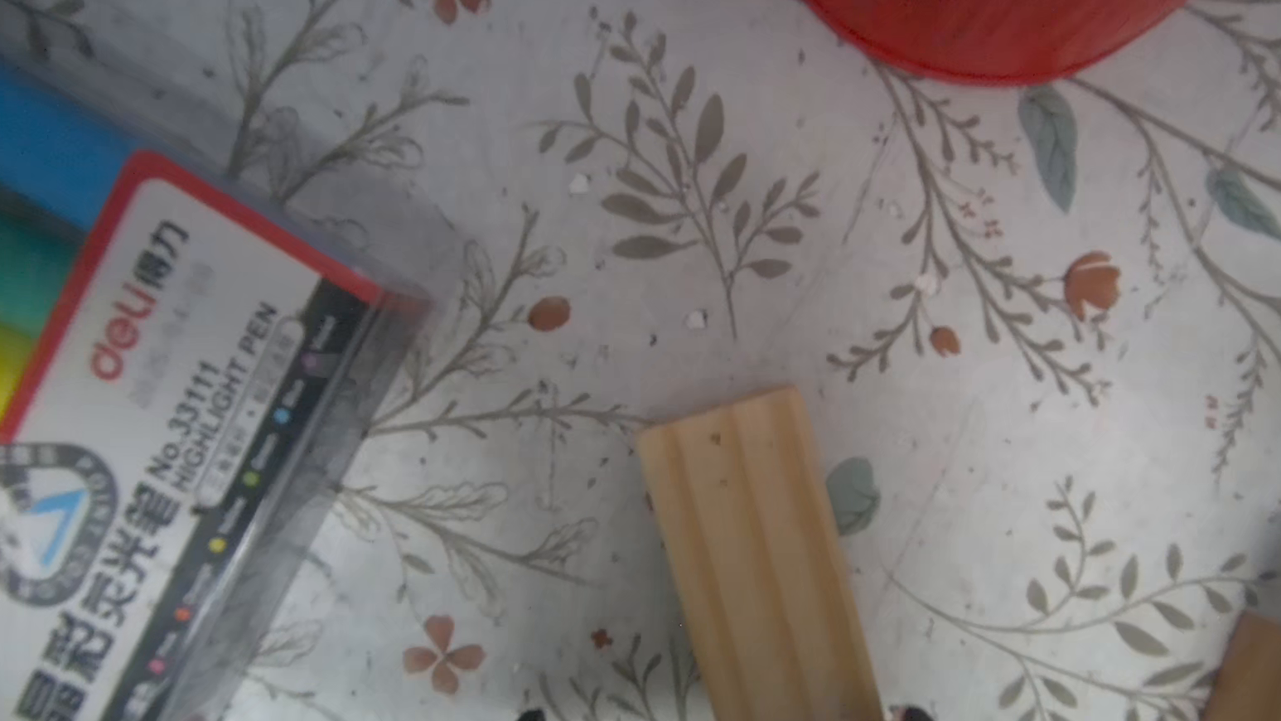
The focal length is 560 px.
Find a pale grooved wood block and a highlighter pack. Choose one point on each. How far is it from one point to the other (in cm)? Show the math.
Pale grooved wood block: at (733, 460), depth ≈ 9.4 cm
Highlighter pack: at (165, 356), depth ≈ 8.5 cm
Offset across the image ≈ 8.8 cm
Depth offset = 9.4 - 8.5 = 0.9 cm
Distance = sqrt(offset across the image^2 + depth offset^2) = sqrt(8.8^2 + 0.9^2) = 8.8 cm
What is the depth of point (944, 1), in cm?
8.6
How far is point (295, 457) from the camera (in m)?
0.089
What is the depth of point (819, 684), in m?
0.098
